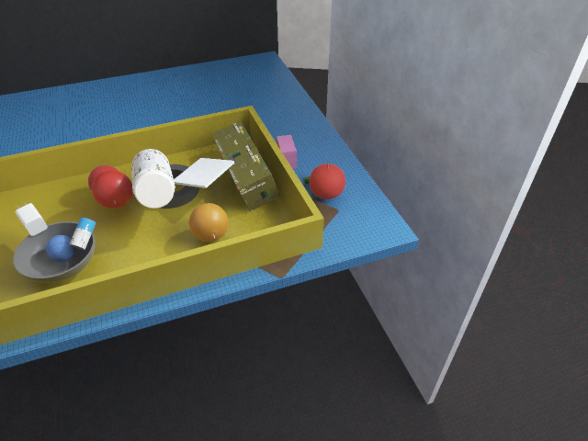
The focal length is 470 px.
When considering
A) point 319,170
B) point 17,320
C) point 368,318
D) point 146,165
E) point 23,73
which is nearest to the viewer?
point 17,320

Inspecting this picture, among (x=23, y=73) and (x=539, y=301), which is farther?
(x=539, y=301)

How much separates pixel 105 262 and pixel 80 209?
0.166 meters

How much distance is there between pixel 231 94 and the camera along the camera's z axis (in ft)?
4.104

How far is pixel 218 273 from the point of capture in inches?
31.00

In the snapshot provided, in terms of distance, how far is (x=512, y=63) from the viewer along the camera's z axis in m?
0.798

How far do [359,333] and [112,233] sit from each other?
1.040 m

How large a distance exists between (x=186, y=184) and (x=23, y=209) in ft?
0.915

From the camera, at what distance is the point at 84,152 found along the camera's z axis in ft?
3.193

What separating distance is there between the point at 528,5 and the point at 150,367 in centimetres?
145.3

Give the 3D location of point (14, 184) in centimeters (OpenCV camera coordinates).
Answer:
(-57.6, -7.5, 96.1)

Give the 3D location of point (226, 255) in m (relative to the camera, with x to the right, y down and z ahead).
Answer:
(-0.111, 0.058, 0.767)

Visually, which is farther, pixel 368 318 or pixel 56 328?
pixel 368 318

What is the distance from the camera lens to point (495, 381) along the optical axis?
4.993 feet

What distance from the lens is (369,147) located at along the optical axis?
141.3 cm

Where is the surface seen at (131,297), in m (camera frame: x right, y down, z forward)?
(-0.260, 0.123, 0.748)

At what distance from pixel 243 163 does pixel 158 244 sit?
0.224m

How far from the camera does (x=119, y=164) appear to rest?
1023 mm

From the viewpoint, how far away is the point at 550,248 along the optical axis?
194.0 cm

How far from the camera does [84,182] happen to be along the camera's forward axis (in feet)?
3.225

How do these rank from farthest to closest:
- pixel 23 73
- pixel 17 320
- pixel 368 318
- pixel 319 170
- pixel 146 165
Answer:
pixel 368 318 > pixel 23 73 > pixel 319 170 > pixel 146 165 > pixel 17 320

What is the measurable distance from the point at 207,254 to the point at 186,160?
35.8 centimetres
